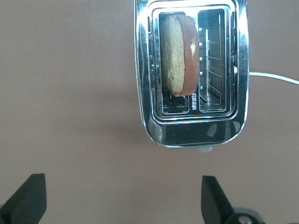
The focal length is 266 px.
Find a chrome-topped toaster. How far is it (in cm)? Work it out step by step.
Pixel: (197, 131)
Edge pixels: (135, 59), (248, 54)
Size in pixels = sqrt((248 - 135)^2 + (59 - 54)^2) = 113 px
True size: about 15.3 cm
Depth = focal length * true size / size in pixels = 266 * 15.3 / 113 = 36.0 cm
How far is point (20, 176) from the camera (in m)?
0.587
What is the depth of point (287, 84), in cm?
54.4
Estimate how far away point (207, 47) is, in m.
0.441
